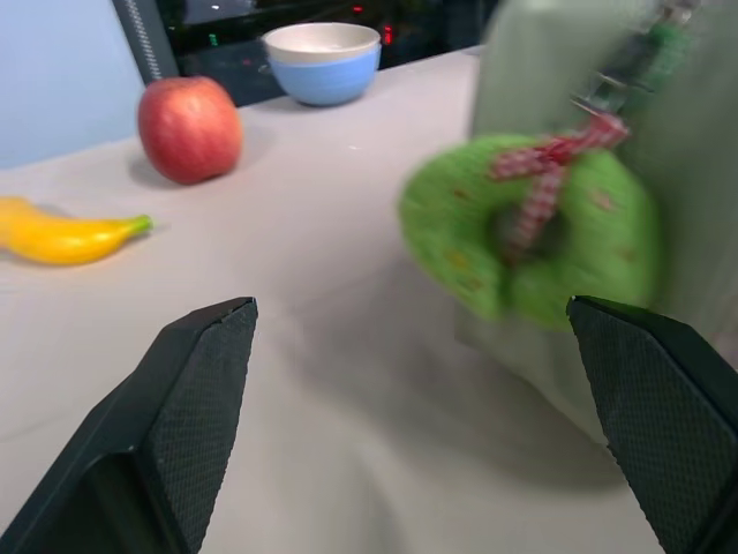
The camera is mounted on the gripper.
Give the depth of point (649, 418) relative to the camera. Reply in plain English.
Depth: 72 millimetres.

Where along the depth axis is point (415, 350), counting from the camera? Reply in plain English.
That's 223 millimetres.

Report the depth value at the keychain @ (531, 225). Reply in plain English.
I'd estimate 119 millimetres.

